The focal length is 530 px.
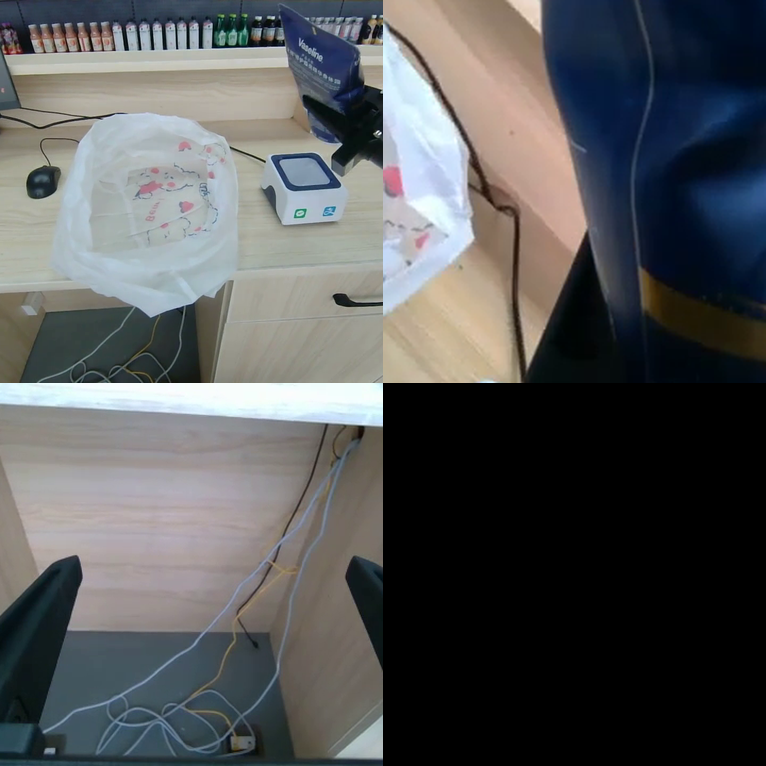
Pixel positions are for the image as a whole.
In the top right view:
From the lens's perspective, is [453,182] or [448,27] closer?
[453,182]

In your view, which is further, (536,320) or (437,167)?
(536,320)

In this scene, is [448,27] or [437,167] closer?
[437,167]

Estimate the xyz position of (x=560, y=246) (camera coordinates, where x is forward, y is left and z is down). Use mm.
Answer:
(548, 12, 57)

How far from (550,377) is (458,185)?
268 mm

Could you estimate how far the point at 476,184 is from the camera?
0.54 meters

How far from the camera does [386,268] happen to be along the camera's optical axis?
28.0cm

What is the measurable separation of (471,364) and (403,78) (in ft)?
0.59

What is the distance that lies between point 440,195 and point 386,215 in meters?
0.04

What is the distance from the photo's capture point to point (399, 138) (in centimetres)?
33.7

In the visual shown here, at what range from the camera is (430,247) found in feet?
1.00

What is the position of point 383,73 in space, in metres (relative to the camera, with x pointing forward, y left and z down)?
(0.331, 0.110, -0.068)

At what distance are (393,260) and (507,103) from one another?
11.98 inches

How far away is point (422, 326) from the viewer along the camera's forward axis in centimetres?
33.9

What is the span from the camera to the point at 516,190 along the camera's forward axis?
571 millimetres

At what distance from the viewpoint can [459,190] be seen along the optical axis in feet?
1.09

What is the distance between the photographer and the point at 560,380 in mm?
75

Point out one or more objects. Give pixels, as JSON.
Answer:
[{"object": "pouch", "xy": [698, 138]}]
